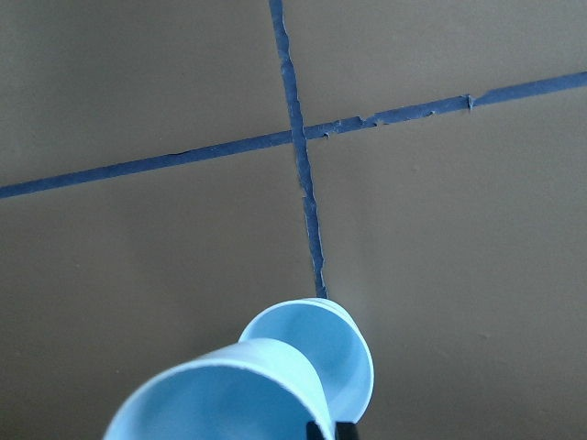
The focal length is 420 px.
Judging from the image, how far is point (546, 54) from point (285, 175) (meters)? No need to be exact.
Approximately 0.20 meters
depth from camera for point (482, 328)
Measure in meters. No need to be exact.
Approximately 0.29 meters
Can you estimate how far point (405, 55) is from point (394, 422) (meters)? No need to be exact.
Approximately 0.26 meters
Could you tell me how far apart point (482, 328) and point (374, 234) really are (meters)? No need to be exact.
Approximately 0.10 meters
